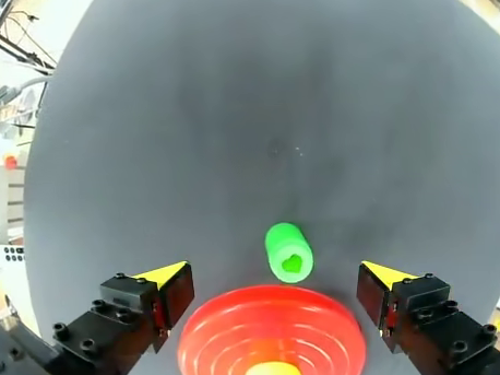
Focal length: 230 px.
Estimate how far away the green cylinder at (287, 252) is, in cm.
12.3
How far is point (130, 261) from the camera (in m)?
0.162
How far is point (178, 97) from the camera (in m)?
0.164
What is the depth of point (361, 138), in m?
0.173
